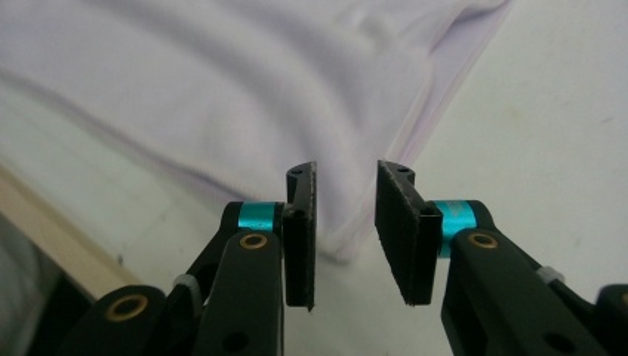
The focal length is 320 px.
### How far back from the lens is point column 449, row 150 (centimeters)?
It's 19.0 cm away.

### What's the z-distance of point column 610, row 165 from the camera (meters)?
Its depth is about 0.180 m.

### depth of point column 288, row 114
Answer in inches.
It's about 8.3 in away.

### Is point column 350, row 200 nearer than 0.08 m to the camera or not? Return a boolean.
False

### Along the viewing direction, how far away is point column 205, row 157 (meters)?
Looks like 0.191 m.

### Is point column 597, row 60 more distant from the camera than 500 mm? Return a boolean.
False

